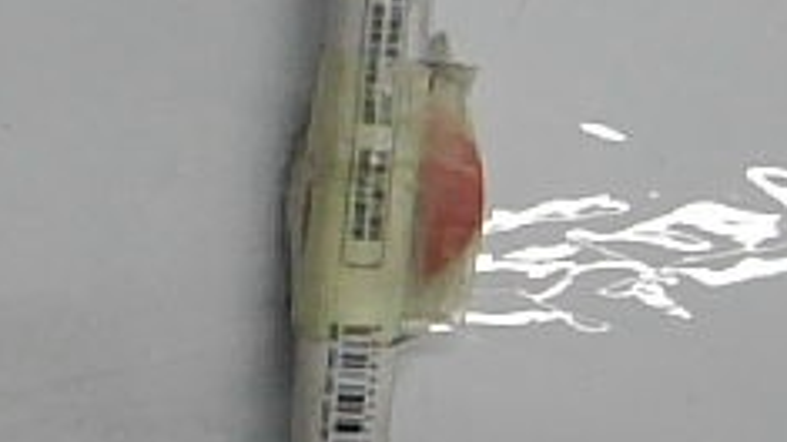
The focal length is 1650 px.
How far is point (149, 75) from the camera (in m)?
0.256
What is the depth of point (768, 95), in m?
0.261
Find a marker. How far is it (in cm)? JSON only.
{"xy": [386, 179], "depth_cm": 23.5}
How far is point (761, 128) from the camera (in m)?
0.261
